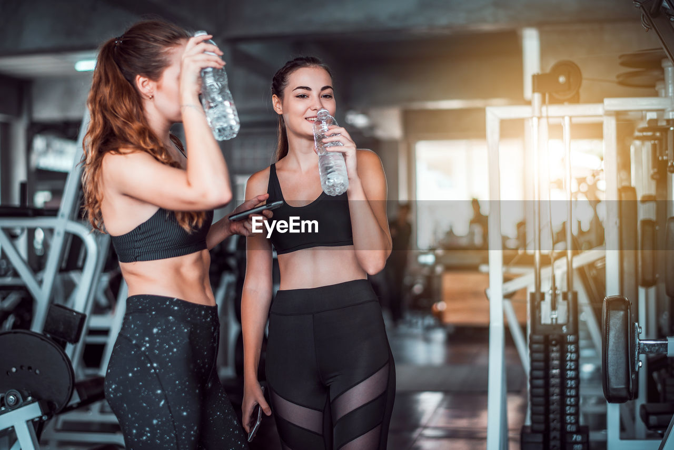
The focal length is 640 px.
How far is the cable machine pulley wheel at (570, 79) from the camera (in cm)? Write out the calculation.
Opposite edges: (566, 60), (566, 101)
Physical size ≈ 17.4 cm
Apparent size = 101 - 60 = 41 px
Depth = focal length · physical size / apparent size = 640 · 17.4 / 41 = 271.6 cm
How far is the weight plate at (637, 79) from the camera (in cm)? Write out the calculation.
Opposite edges: (616, 78), (663, 78)
Physical size ≈ 21.1 cm
Apparent size = 663 - 616 = 47 px
Depth = focal length · physical size / apparent size = 640 · 21.1 / 47 = 287.3 cm
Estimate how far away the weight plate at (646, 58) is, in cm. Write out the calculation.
Opposite edges: (619, 63), (667, 57)
Physical size ≈ 20.5 cm
Apparent size = √((667 - 619)² + (63 - 57)²) = 48 px
Depth = focal length · physical size / apparent size = 640 · 20.5 / 48 = 273.3 cm
